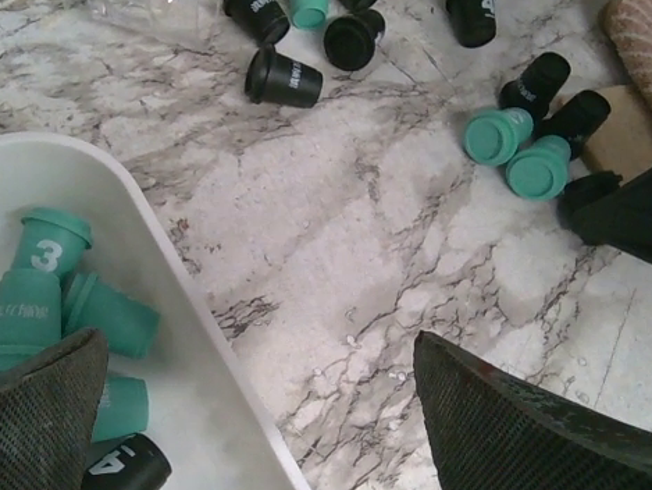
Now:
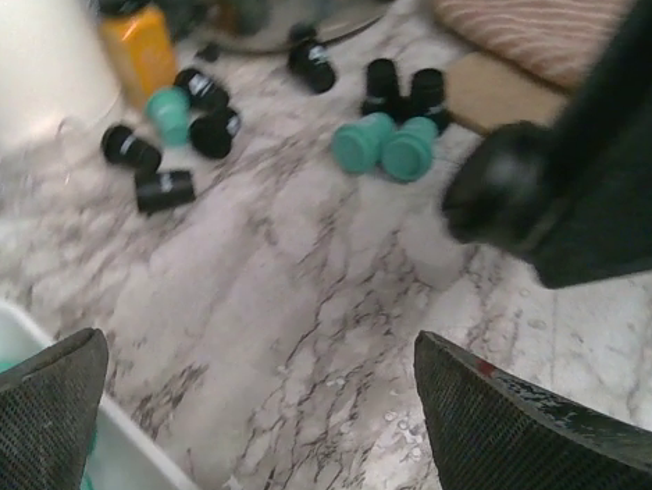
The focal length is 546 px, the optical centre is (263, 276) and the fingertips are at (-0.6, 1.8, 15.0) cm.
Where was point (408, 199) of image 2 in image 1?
[512, 216]
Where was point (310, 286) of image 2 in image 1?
[399, 264]
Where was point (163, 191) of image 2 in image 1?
[290, 85]
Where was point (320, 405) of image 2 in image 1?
[377, 393]
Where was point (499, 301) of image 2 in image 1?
[559, 360]
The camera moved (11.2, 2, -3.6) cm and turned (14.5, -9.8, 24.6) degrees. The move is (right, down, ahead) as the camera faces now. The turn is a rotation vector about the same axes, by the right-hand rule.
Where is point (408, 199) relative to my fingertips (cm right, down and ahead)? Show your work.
Same point in image 1: (512, 216)
Lens distortion: small
With the camera's turn undone = (512, 216) rotated by (-14.5, 9.8, -24.6) degrees = (603, 225)
Parallax in x = 603 - 408 = 195 px
Pixels from centre = 603 - 263 = 340 px
Depth = (focal length * move right - pixels from centre * move ahead) / parallax = (546 * 11.2 - 340 * (-3.6)) / 195 = (6115.2 - (-1224)) / 195 = 7339.2 / 195 = 37.6 cm
Right of the camera = (x - centre x) * depth / focal length = (408 - 263) * 37.6 / 546 = 10.0 cm
Down from the camera = (y - centre y) * depth / focal length = (199 - 276) * 37.6 / 546 = -5.3 cm
Offset = (right, down, depth) - fingertips = (10.0, -5.3, 37.6) - (-0.6, 1.8, 15.0) = (10.6, -7.1, 22.6) cm
Would the fingertips close on that exact spot? no
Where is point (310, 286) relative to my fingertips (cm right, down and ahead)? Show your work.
Same point in image 1: (399, 264)
Lens distortion: small
With the camera's turn undone = (399, 264) rotated by (-14.5, 9.8, -24.6) degrees = (515, 322)
Parallax in x = 515 - 310 = 205 px
Pixels from centre = 515 - 263 = 252 px
Depth = (focal length * move right - pixels from centre * move ahead) / parallax = (546 * 11.2 - 252 * (-3.6)) / 205 = (6115.2 - (-907.2)) / 205 = 7022.4 / 205 = 34.3 cm
Right of the camera = (x - centre x) * depth / focal length = (310 - 263) * 34.3 / 546 = 3.0 cm
Down from the camera = (y - centre y) * depth / focal length = (286 - 276) * 34.3 / 546 = 0.6 cm
Offset = (right, down, depth) - fingertips = (3.0, 0.6, 34.3) - (-0.6, 1.8, 15.0) = (3.6, -1.2, 19.3) cm
Would the fingertips close on that exact spot? no
